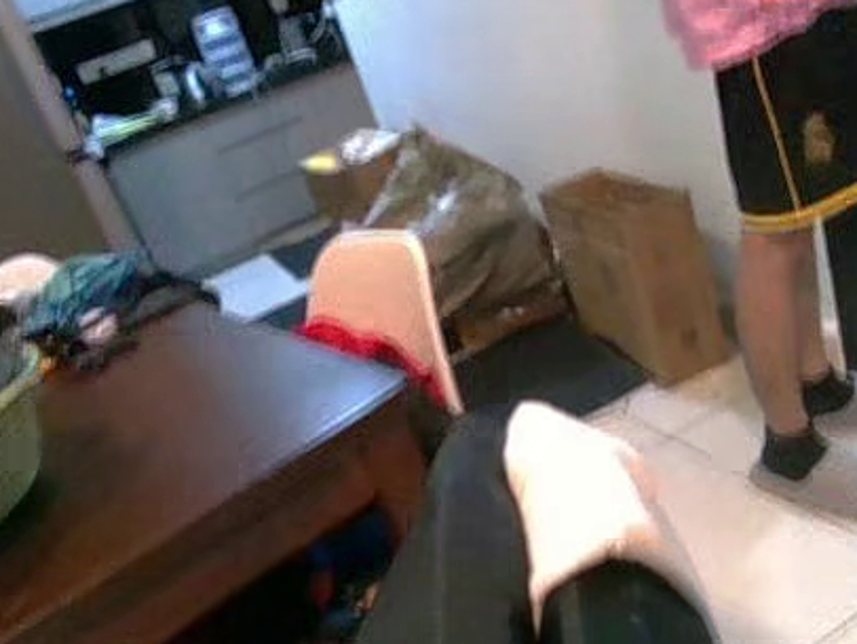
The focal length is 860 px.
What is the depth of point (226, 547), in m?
0.59
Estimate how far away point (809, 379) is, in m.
1.58
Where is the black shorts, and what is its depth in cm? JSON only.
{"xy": [805, 104], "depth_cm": 114.7}
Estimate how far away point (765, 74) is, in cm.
114.7
